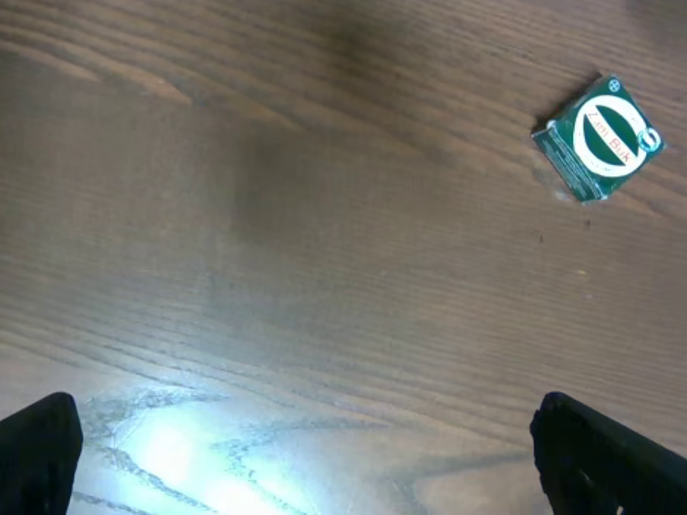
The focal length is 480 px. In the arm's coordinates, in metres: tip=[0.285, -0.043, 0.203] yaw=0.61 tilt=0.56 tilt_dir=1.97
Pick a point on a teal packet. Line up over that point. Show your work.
Teal packet: pixel (598, 142)
Spot straight below the gripper: (257, 334)
Error right in the image ≈ 0.227 m
Error up in the image ≈ 0.131 m
Image right, in the arm's axes = (cos(yaw), sin(yaw)) = (cos(0.61), sin(0.61)) = (0.820, 0.573)
Image up, in the arm's axes = (-sin(yaw), cos(yaw)) = (-0.573, 0.820)
Move = error right · image right + error up · image up = 0.227 · (0.820, 0.573) + 0.131 · (-0.573, 0.820) = (0.111, 0.237) m
Goal = tip + move = (0.285, -0.043) + (0.111, 0.237) = (0.396, 0.194) m
Length of the move = √(0.111² + 0.237²) = 0.262 m
Lined up to begin with (within 0.02 m)? 0.262 ≥ 0.02, so no
